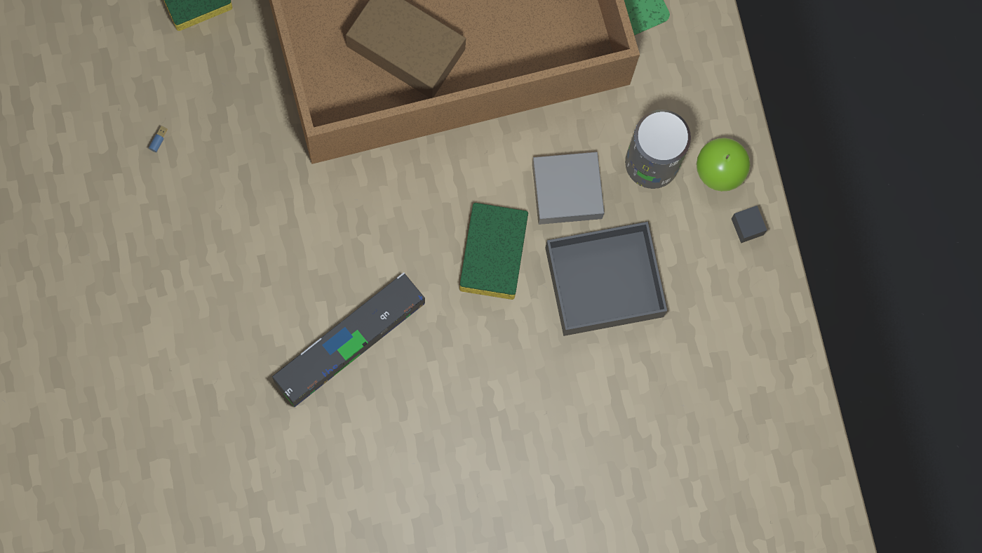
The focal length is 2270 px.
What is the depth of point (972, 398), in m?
3.368
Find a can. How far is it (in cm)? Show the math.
Position in the image: (657, 149)
Edges: (632, 138), (682, 160)
Apparent size = sqrt((682 - 632)^2 + (160 - 138)^2) = 55 px
True size ≈ 6.3 cm
Depth = focal length * true size / apparent size = 2270 * 6.3 / 55 = 260.0 cm
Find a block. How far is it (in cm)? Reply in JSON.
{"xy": [748, 224], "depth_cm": 271.5}
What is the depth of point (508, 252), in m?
2.689
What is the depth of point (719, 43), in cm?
279.0
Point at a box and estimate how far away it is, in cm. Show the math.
Position in the image: (348, 340)
Edges: (282, 392), (415, 286)
Apparent size = sqrt((415 - 282)^2 + (392 - 286)^2) = 170 px
True size ≈ 19.9 cm
Depth = focal length * true size / apparent size = 2270 * 19.9 / 170 = 265.7 cm
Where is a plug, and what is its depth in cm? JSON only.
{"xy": [158, 140], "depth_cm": 272.6}
